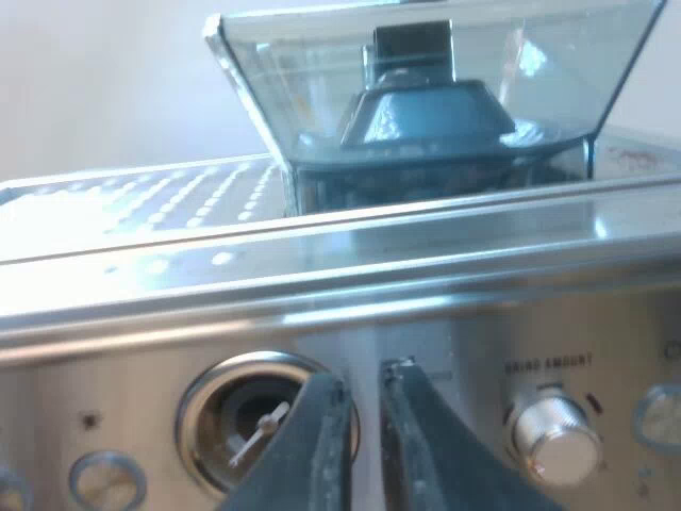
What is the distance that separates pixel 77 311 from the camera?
158 mm

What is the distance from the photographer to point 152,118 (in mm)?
590

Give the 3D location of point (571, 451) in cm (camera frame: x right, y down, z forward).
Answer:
(5.5, 4.6, 16.4)

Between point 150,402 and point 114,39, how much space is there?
496 mm

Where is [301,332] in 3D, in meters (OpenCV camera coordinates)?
(-0.012, 0.016, 0.161)

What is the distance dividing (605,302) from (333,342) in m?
0.069

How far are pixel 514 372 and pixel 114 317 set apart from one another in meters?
0.101

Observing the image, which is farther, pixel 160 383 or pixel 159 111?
pixel 159 111

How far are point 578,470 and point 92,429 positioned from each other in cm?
12.4

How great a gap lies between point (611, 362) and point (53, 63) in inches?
22.39

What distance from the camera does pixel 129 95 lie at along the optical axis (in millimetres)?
586

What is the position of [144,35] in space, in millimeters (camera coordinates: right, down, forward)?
(-179, -202, 571)

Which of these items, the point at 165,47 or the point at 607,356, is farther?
the point at 165,47

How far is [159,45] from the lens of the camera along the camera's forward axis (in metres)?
0.572

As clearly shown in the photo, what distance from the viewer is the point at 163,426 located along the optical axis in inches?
6.55

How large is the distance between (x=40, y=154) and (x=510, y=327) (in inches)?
22.11

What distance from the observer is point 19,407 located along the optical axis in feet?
0.534

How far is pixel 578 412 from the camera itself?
16.8cm

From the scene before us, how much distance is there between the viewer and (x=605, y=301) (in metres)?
0.163

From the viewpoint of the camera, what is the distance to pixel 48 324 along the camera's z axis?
0.158 meters

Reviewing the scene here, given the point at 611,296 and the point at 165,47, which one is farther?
the point at 165,47
